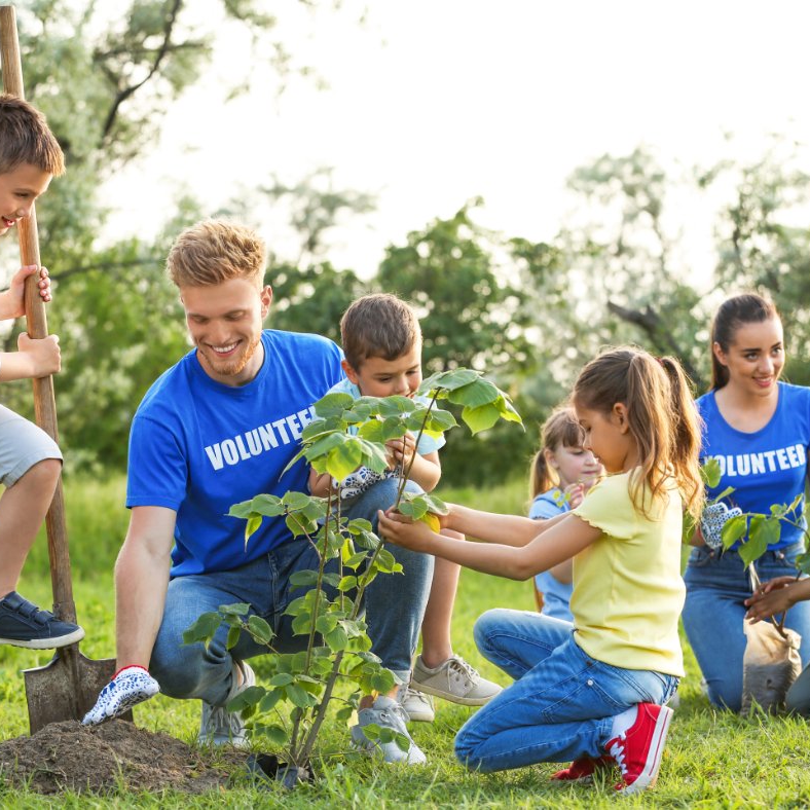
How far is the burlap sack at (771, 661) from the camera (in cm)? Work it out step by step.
Opposite edges: (774, 621), (770, 713)
True span ≈ 35.7 cm
Apparent span = √((774 − 770)² + (713 − 621)²) = 92 px
Focal length ≈ 1120 px
Distance from the camera = focal length × true span ÷ apparent span = 1120 × 35.7 ÷ 92 = 434.6 cm
